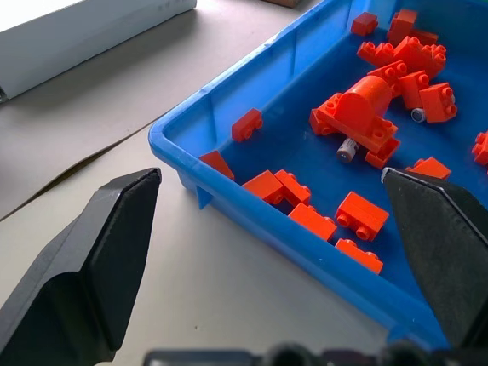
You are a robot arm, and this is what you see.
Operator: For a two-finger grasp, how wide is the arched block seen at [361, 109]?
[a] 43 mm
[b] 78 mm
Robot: [a] 43 mm
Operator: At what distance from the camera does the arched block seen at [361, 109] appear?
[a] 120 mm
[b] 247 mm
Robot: [b] 247 mm
